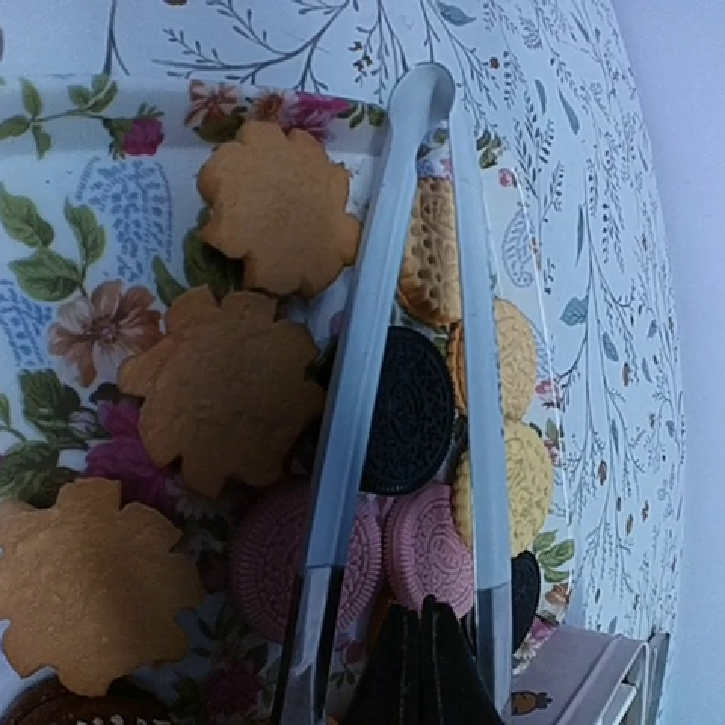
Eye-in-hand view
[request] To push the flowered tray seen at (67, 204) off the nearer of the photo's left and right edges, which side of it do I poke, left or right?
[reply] right
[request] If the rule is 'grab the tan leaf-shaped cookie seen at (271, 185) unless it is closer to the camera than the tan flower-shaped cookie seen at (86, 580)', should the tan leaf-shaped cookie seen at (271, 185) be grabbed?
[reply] yes
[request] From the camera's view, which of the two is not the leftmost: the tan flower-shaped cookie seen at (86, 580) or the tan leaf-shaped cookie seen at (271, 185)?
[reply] the tan leaf-shaped cookie
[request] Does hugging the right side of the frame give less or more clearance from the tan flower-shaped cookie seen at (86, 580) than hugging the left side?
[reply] more
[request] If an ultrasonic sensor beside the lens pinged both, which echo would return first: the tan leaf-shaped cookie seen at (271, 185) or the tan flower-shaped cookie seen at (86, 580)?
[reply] the tan flower-shaped cookie
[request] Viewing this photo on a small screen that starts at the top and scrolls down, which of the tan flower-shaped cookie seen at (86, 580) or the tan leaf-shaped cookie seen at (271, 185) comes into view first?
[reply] the tan leaf-shaped cookie
